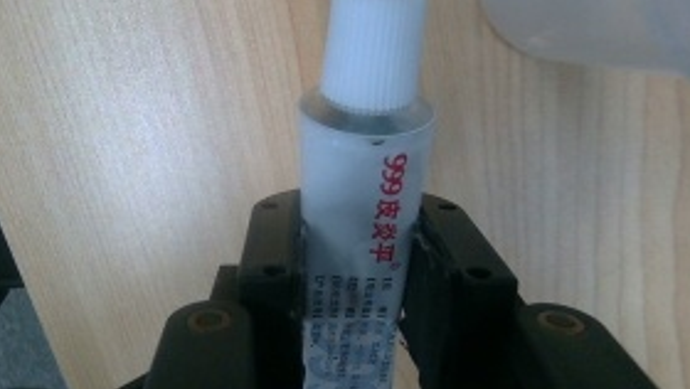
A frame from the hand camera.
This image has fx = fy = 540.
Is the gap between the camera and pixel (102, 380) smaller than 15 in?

Yes.

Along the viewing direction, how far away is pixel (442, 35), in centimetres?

I'd say 17.8 cm.

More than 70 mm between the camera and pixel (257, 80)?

Yes.

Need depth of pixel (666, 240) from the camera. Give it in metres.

Roughly 0.207 m from the viewpoint.

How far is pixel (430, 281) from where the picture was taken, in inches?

Depth: 3.4 in.

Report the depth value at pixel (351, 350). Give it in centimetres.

The camera is 9.7 cm from pixel (351, 350).

